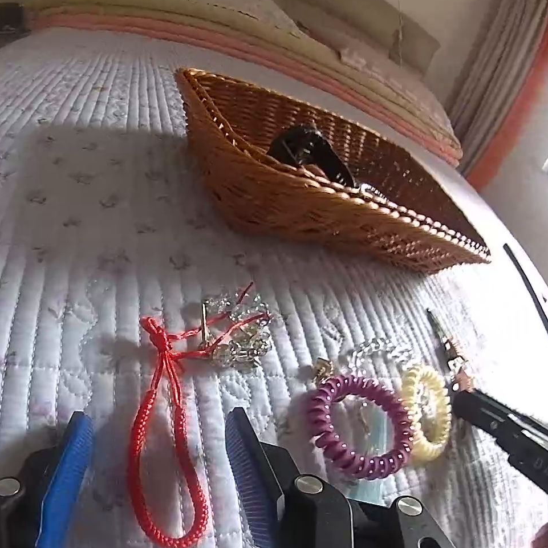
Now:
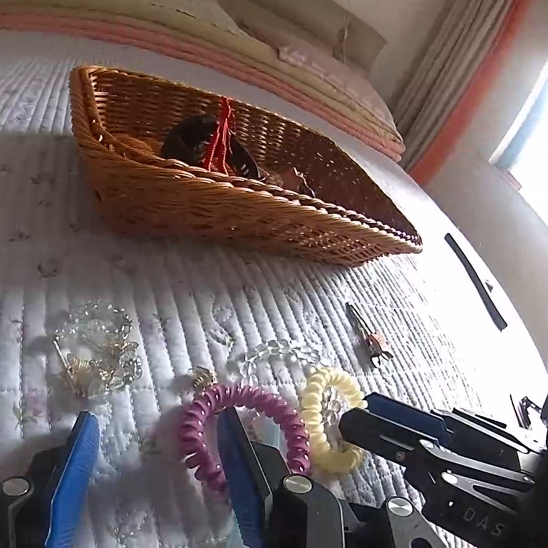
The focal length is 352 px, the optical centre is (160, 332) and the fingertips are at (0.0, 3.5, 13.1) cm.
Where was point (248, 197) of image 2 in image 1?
[359, 207]
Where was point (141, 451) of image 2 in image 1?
[277, 432]
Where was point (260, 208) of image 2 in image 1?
[366, 217]
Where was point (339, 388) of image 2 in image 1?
[427, 384]
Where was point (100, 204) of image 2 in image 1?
[220, 203]
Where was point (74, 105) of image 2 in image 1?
[193, 107]
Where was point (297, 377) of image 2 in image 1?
[393, 372]
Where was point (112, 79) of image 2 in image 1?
[210, 83]
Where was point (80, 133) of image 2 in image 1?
[214, 135]
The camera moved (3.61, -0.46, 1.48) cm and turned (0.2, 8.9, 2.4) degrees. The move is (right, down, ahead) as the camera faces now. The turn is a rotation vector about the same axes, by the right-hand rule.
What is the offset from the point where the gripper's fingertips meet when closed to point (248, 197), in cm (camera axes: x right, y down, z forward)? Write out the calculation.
Match in image 1: (359, 207)
Lens distortion: too large to triangulate
Depth ≈ 15.5 cm
Right of the camera ≈ 4.2 cm
Down from the camera ≈ -6.4 cm
From the fingertips = (right, down, depth) - fingertips = (4.2, -6.4, 15.5) - (0.0, 3.5, 13.1) = (4.2, -9.9, 2.4) cm
Is that point where the fingertips would close? no
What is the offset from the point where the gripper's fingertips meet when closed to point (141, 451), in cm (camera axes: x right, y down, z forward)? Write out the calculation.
Match in image 1: (277, 432)
Lens distortion: too large to triangulate
Depth ≈ 12.9 cm
Right of the camera ≈ -0.7 cm
Down from the camera ≈ 4.6 cm
From the fingertips = (right, down, depth) - fingertips = (-0.7, 4.6, 12.9) - (0.0, 3.5, 13.1) = (-0.7, 1.1, -0.2) cm
Is that point where the fingertips would close? maybe
